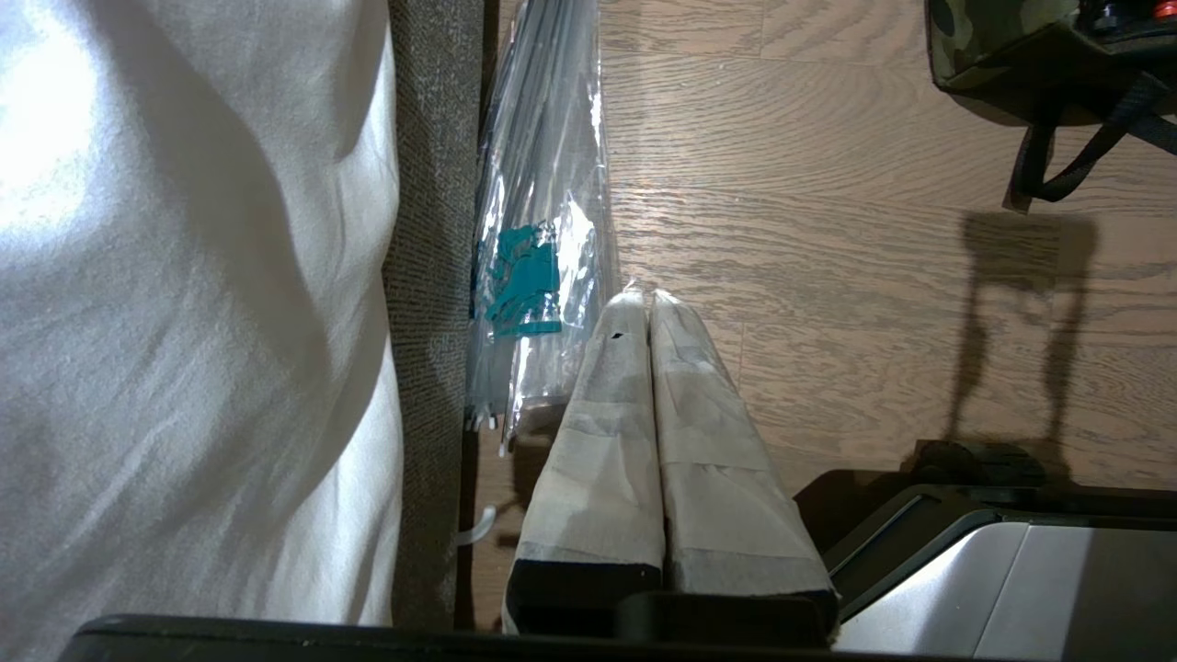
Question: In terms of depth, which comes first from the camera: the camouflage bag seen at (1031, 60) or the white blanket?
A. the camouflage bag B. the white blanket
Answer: B.

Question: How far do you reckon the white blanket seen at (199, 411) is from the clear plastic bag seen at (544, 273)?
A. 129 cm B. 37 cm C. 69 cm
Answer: B.

